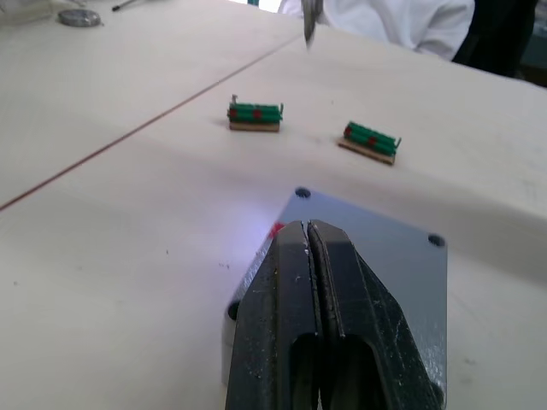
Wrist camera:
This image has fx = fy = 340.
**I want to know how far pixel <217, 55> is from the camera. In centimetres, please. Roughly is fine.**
Close to 42 cm.

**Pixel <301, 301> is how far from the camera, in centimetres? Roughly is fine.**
Maybe 6 cm.

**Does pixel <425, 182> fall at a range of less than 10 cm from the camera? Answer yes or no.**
No.

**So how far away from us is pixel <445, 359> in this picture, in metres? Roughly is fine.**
Close to 0.10 m.

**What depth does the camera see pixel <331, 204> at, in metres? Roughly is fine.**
The camera is 0.16 m from pixel <331, 204>.

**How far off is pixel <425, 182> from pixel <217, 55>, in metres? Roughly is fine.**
It's about 0.29 m.

